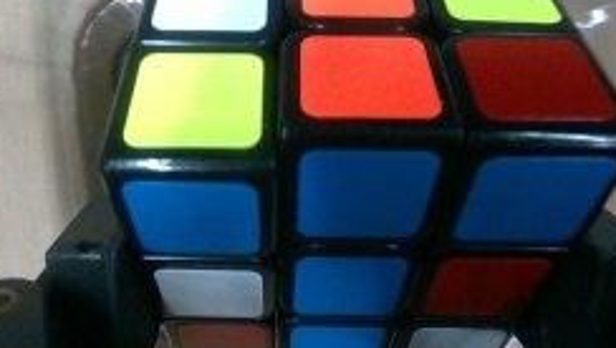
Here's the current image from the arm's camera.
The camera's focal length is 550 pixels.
<question>Which lies at a shorter distance from the camera: pixel [314, 175] or pixel [6, 124]? Answer in JSON.</question>
<answer>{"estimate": "pixel [314, 175]"}</answer>
<question>I need the actual distance from the cube @ [359, 134] to pixel [566, 84], not the on-screen one. In m, please. Answer in JSON.</question>
<answer>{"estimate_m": 0.027}</answer>
<question>From the camera, how far is the cube @ [359, 134] (m)? Answer in JSON.</question>
<answer>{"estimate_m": 0.061}</answer>
<question>How far apart are pixel [314, 175] and pixel [453, 56] in real space, point to point (m)? Answer in JSON.</question>
<answer>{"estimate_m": 0.023}</answer>
<question>From this vantage point, how far off is pixel [503, 26] (m)? Answer in JSON.</question>
<answer>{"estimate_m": 0.073}</answer>
